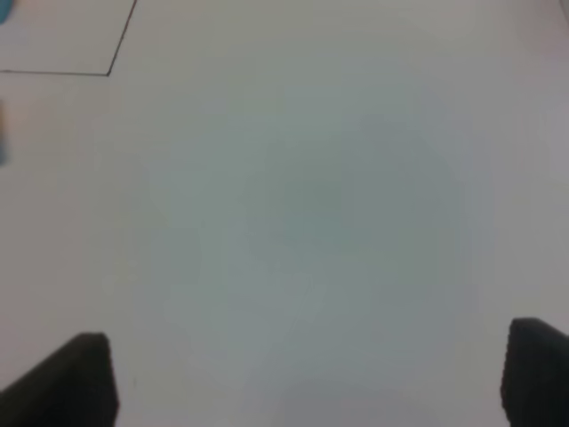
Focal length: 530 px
Q: the black rectangle located at 109,72 further than 100 centimetres from cam
Yes or no?
A: No.
Q: Work out how far point 330,85 is from the camera's viewpoint.
A: About 50.8 centimetres.
Q: Less than 80 centimetres between the lens and point 162,308? Yes or no?
A: Yes.
Q: What's the camera's distance to point 526,152?
A: About 45.4 centimetres.
Q: Tell me the distance from the viewpoint to point 556,121.
A: About 47.9 centimetres.
Q: camera to point 109,107 longer than camera to point 308,323? Yes or no?
A: Yes.
Q: So how far away from us is point 519,183 in this picture?
A: About 43.0 centimetres.
